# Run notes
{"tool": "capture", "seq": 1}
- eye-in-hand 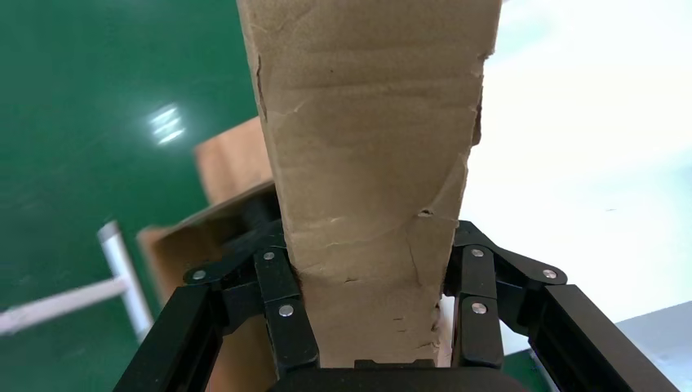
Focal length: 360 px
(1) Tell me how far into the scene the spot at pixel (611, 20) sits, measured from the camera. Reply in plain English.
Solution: I'd estimate 52.6 centimeters.
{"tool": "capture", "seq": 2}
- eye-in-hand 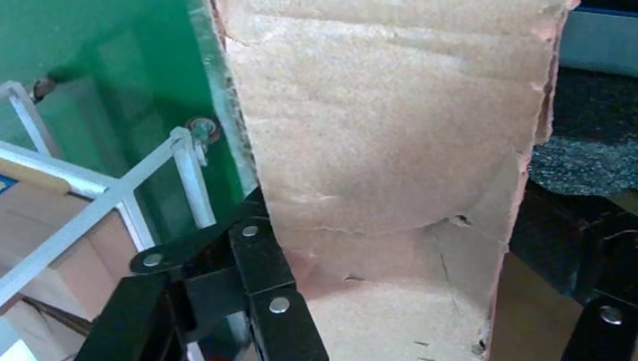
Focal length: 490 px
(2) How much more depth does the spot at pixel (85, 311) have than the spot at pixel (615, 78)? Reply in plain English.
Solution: About 82.4 centimeters.
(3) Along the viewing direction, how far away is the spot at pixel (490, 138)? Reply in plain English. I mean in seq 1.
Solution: Depth: 55.9 centimeters.
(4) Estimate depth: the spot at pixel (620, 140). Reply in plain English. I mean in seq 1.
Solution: I'd say 52.2 centimeters.
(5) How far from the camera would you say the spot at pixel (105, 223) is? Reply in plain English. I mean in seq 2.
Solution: That's 113.1 centimeters.
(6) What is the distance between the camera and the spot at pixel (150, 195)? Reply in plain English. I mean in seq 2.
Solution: 157.8 centimeters from the camera.
